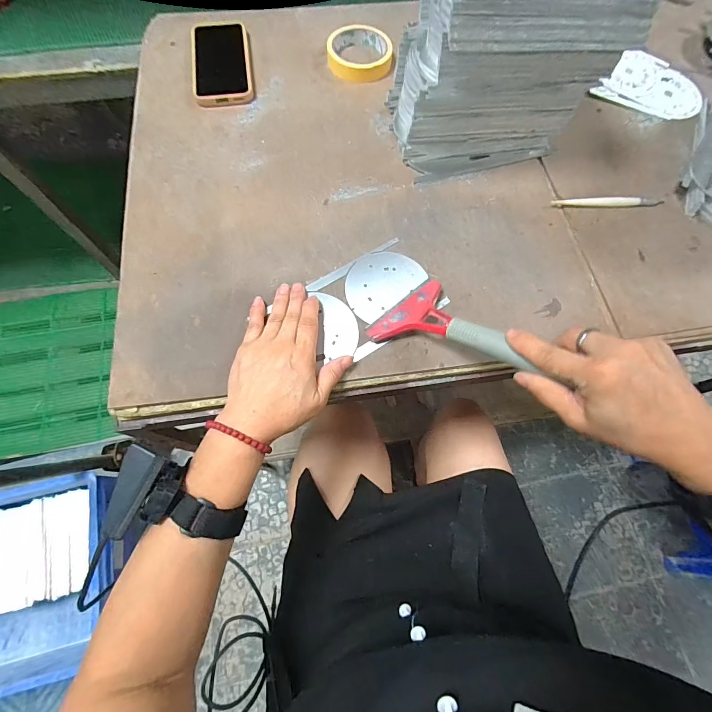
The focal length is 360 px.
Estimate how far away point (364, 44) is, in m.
0.51
